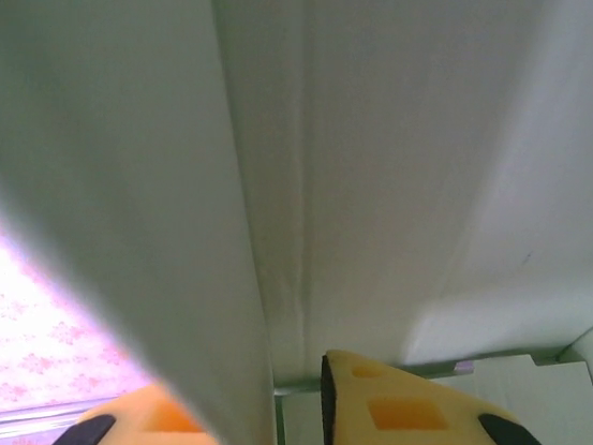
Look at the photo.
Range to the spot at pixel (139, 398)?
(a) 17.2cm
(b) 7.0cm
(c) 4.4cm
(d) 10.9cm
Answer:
b
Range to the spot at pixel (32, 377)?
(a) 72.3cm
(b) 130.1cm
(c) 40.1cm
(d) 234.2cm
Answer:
a
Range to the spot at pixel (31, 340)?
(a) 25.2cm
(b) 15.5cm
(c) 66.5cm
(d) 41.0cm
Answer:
c
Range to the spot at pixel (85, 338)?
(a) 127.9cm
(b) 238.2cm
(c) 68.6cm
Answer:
c
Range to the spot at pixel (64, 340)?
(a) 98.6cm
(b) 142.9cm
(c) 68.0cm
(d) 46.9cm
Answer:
c
